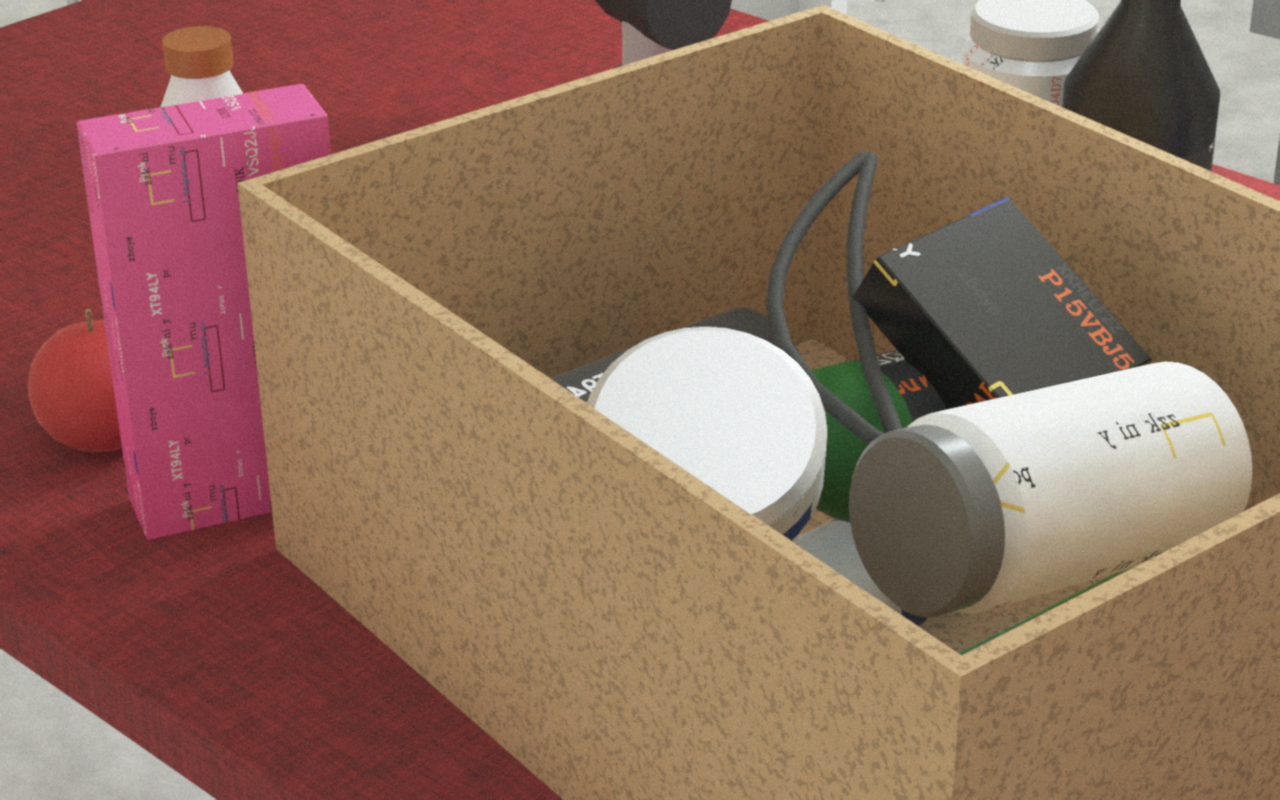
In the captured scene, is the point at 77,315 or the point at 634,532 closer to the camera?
the point at 634,532

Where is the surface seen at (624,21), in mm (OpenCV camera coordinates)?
(-9, -209, 1331)

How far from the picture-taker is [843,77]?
3.543ft

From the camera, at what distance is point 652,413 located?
0.83 meters

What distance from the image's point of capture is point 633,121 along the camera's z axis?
1.03 m

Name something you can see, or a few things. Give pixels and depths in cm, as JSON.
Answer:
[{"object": "jar", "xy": [1046, 488], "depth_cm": 76.6}]

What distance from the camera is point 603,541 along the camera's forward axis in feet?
2.59

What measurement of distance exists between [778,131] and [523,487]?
1.067ft

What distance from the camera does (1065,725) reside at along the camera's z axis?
69.7 centimetres

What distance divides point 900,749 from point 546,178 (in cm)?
39.7

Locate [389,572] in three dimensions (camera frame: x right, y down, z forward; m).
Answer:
(-0.097, 0.067, 0.932)

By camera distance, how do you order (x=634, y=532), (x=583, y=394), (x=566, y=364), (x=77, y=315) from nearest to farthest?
(x=634, y=532), (x=583, y=394), (x=566, y=364), (x=77, y=315)

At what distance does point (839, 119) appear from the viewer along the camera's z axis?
1.09m

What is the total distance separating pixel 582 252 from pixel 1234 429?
33.0cm

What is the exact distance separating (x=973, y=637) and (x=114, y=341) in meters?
0.37

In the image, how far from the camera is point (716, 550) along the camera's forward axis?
735 millimetres

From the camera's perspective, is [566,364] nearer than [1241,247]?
No

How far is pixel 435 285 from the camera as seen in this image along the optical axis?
1.00m
